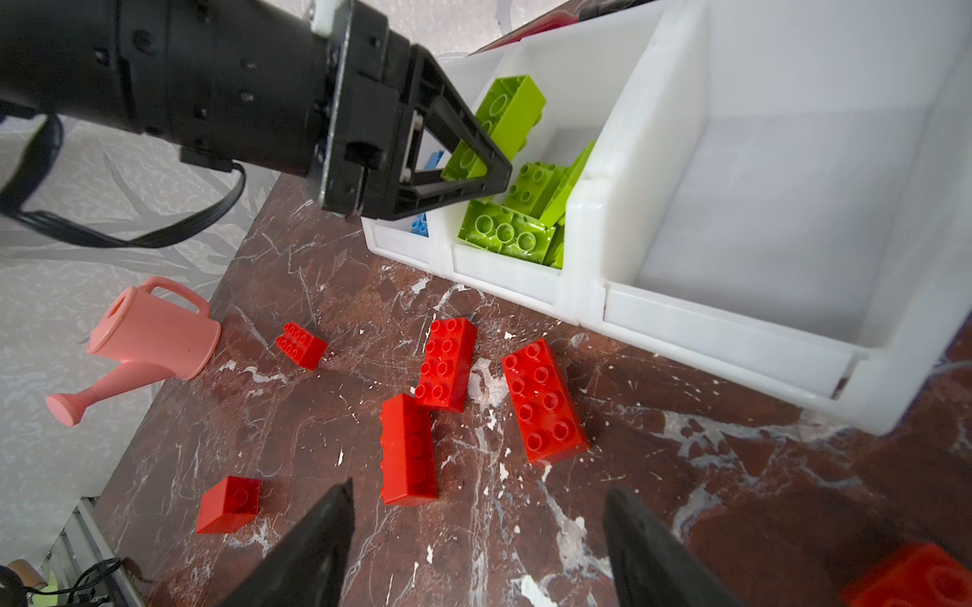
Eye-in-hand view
Is the green lego at [511, 110] inside the sphere of radius 330mm centered on the gripper fingertips? Answer yes or no. Yes.
Which lateral side of the red lego at [552, 428], as seen in the photo, are the fingertips on? Left.
To back off from the lime green brick at [555, 211], should the gripper slide right or left? Left.
Moving forward 400mm, would the gripper's fingertips go farther than the lime green brick at [555, 211]? Answer yes or no. Yes.
In this photo, would you say the lime green brick at [555, 211] is down or up from the green lego at [511, 110]? Down.
Would the fingertips overshoot the red lego at [552, 428] if the gripper advanced 33mm? Answer yes or no. No.
